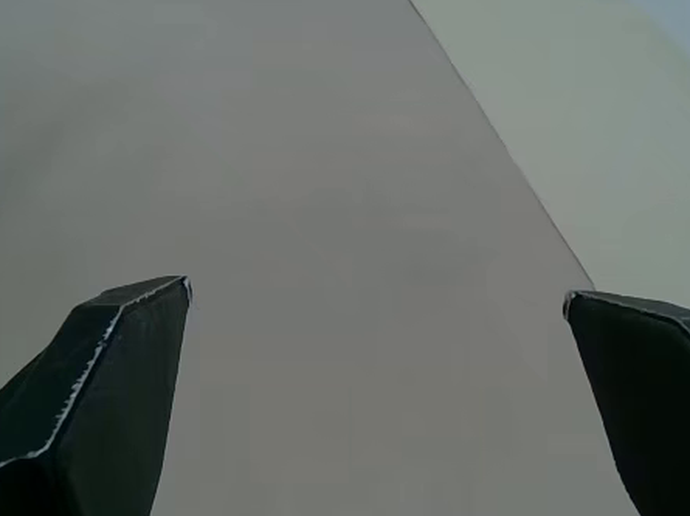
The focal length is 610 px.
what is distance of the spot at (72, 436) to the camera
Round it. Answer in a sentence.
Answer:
The camera sees the spot at (72, 436) at a depth of 0.06 m.
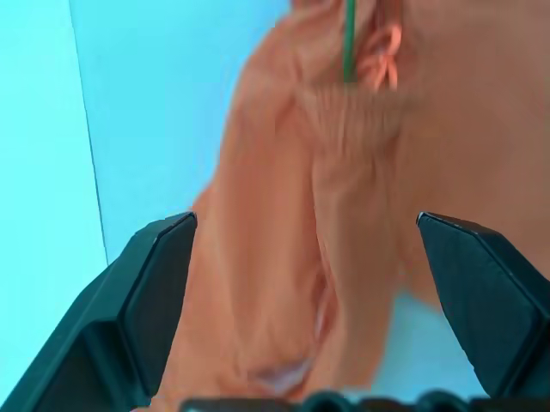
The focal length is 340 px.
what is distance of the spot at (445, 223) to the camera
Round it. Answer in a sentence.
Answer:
The camera sees the spot at (445, 223) at a depth of 0.09 m.
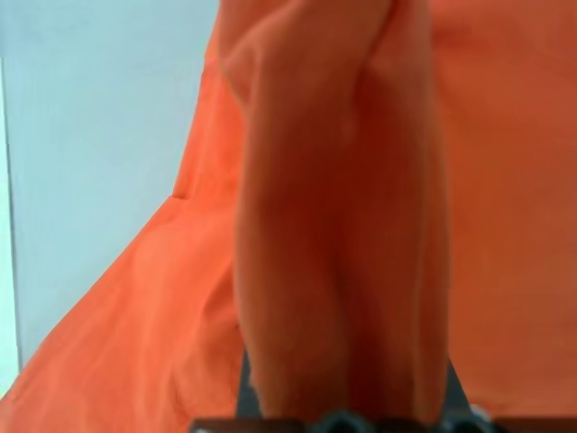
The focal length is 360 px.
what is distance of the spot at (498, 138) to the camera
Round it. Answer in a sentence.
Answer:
The camera sees the spot at (498, 138) at a depth of 0.16 m.
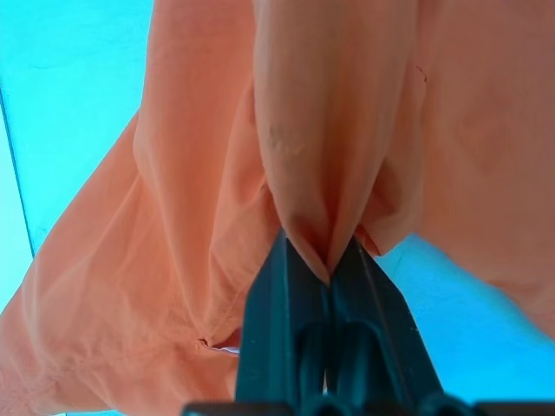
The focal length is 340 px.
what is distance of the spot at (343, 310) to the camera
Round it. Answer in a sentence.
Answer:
The camera sees the spot at (343, 310) at a depth of 0.06 m.
